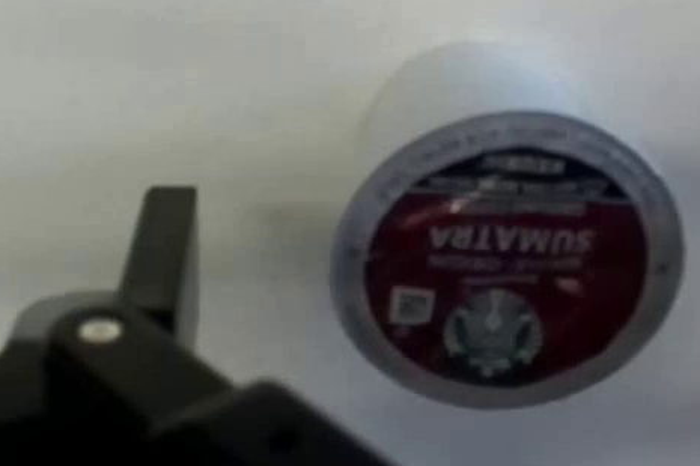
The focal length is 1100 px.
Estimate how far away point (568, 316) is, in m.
0.169
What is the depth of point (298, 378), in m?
0.229
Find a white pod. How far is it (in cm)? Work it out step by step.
Pixel: (508, 257)
Edge pixels: (372, 361), (598, 126)
Apparent size = √((598 − 372)² + (361 − 126)²) = 326 px
Real size ≈ 5.1 cm
Distance = focal length × real size ÷ apparent size = 1100 × 5.1 ÷ 326 = 17.2 cm
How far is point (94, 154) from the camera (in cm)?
21.2
